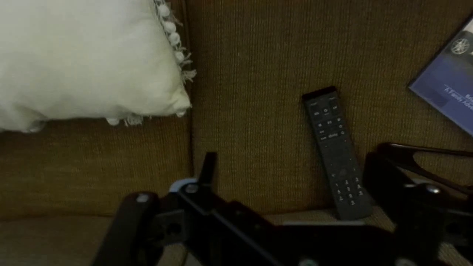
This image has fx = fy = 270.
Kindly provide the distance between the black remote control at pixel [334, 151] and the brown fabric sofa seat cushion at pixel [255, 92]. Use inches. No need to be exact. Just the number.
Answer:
5
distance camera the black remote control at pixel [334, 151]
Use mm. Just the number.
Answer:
359
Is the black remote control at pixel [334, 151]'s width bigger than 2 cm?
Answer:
Yes.
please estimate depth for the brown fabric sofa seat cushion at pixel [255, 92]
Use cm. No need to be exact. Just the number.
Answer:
38
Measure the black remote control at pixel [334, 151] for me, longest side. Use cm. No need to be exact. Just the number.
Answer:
18
